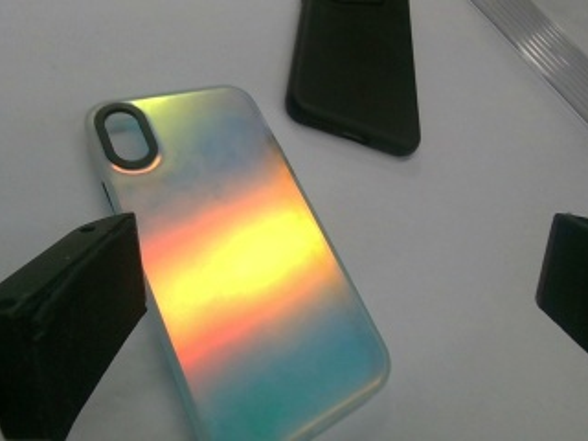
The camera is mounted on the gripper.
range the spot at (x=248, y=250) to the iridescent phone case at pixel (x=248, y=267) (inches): 0.3
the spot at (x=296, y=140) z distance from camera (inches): 7.9
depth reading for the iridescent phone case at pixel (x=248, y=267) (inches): 6.2
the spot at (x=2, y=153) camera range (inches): 5.9
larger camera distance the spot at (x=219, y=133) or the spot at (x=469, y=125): spot at (x=469, y=125)
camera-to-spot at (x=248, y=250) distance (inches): 6.3
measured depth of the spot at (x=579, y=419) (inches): 7.1
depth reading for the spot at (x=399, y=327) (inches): 6.7
